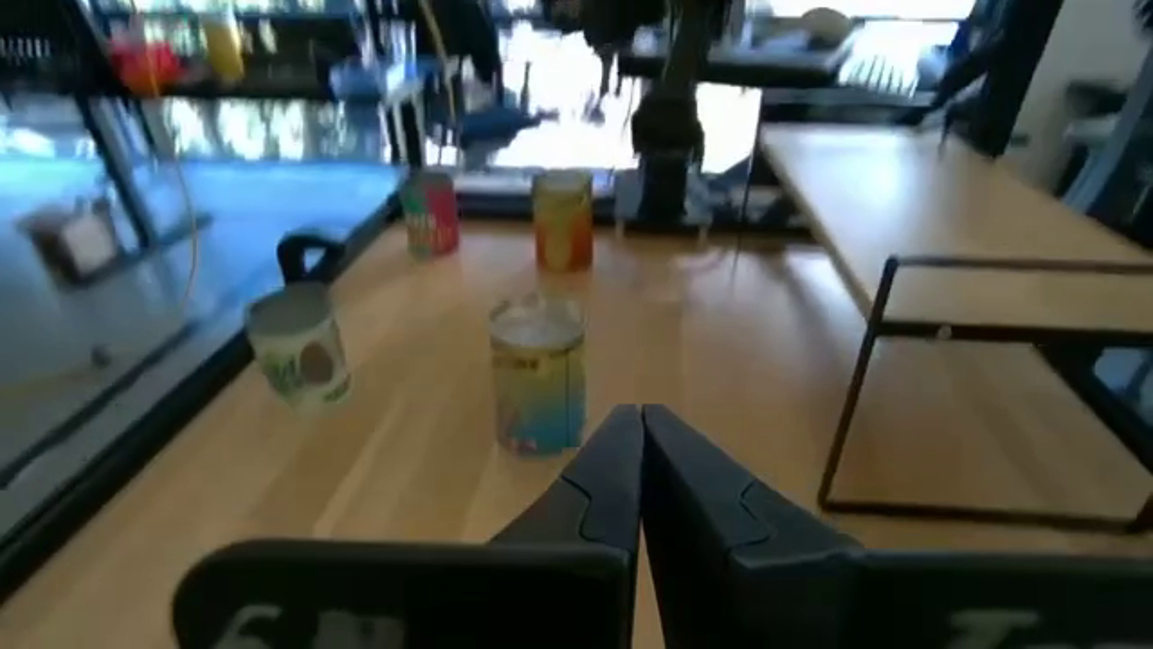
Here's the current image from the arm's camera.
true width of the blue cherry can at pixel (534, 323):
0.06 m.
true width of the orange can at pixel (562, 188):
0.06 m.
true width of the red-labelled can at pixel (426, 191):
0.06 m.
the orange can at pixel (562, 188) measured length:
0.11 m.
